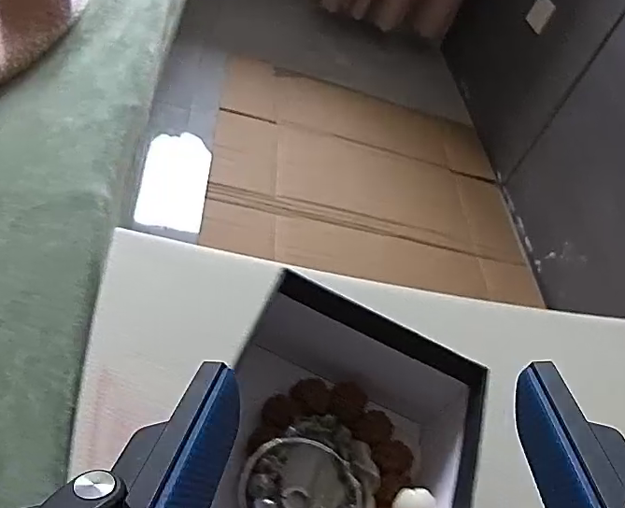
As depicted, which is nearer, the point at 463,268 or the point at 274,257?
the point at 274,257

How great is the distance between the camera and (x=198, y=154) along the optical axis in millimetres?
1031

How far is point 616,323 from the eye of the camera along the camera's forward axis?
0.39 meters

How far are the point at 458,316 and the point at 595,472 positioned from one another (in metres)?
0.27

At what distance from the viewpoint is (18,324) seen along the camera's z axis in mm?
239

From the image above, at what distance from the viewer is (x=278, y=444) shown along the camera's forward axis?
0.22 m

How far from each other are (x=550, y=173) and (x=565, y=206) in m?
0.10

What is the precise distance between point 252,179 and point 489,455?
2.684 feet

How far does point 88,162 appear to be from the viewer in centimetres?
32.4

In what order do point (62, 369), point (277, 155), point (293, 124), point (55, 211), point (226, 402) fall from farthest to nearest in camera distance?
point (293, 124) > point (277, 155) > point (55, 211) > point (62, 369) > point (226, 402)

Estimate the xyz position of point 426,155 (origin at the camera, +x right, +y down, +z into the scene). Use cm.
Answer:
(26.1, -22.6, 129.1)

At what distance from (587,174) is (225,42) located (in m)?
0.89

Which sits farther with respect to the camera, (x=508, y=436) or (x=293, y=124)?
(x=293, y=124)

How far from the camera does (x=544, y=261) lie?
1111 millimetres

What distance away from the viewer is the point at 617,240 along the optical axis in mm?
917

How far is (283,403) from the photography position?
0.805 ft

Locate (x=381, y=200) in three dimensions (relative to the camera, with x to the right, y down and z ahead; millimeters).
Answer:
(136, -106, 1128)

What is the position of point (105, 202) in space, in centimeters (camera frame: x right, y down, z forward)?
(-12.1, -2.9, 31.8)

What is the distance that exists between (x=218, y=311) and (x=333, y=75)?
1.21 metres

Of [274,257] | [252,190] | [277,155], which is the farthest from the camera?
[277,155]

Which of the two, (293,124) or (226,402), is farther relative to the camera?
(293,124)

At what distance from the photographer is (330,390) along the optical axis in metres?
0.26

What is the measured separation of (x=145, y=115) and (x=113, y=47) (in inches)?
2.40
